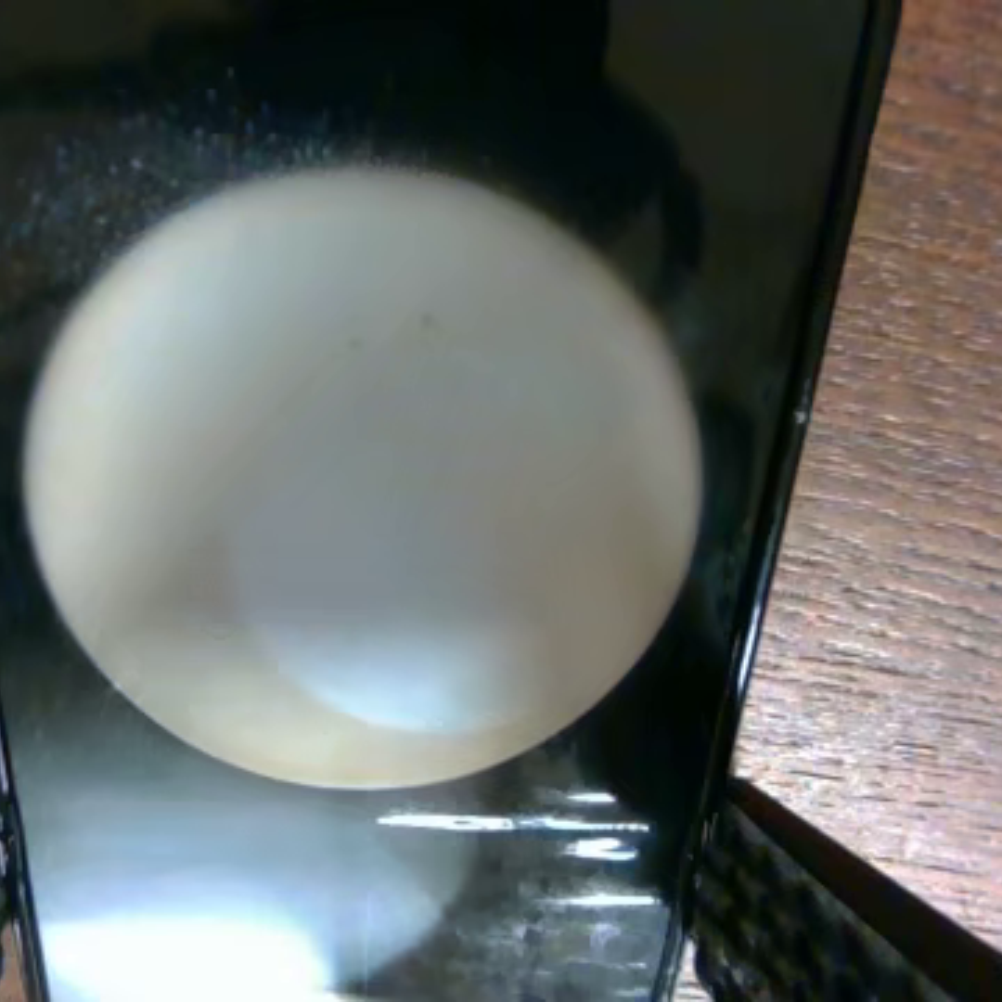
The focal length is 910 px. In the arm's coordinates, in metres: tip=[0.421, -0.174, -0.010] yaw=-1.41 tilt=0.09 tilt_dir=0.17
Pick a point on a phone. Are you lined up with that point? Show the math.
Phone: at (666, 115)
Spot straight below the gripper: (359, 822)
Error right in the picture: about 0.023 m
Error up in the picture: about 0.069 m
Picture right, in the arm's axes = (cos(yaw), sin(yaw)) = (cos(-1.41), sin(-1.41)) = (0.160, -0.987)
Picture up, in the arm's axes = (-sin(yaw), cos(yaw)) = (0.987, 0.160)
Move = error right * picture right + error up * picture up = 0.023 * (0.160, -0.987) + 0.069 * (0.987, 0.160) = (0.072, -0.012) m
Target = tip + move = (0.421, -0.174) + (0.072, -0.012) = (0.493, -0.186) m
Distance to move = sqrt(0.072^2 + (-0.012)^2) = 0.073 m
Lined up (within 0.02 m)? 0.073 >= 0.02, so no
